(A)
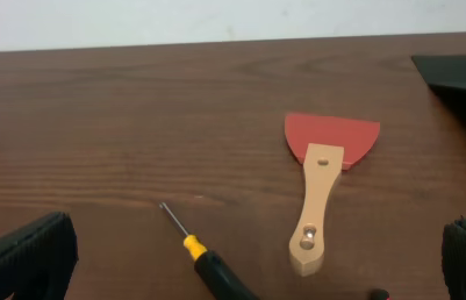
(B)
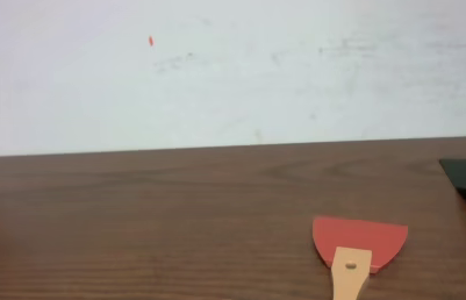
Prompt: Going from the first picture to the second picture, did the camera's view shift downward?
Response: no

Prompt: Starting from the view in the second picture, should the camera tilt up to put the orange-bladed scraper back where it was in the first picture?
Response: no

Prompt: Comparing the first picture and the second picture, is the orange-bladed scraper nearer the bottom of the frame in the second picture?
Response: yes

